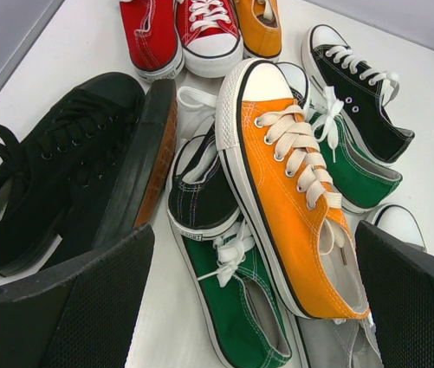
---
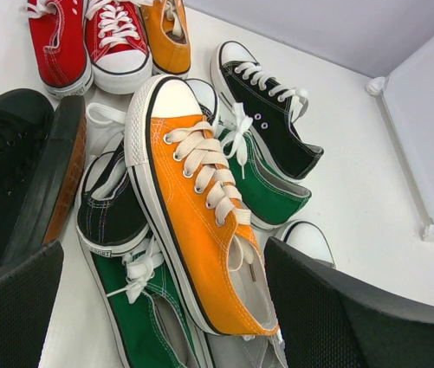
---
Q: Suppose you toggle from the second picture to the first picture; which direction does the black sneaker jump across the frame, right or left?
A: right
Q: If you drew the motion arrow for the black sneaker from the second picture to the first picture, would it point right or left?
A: right
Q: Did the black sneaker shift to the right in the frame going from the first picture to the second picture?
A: no
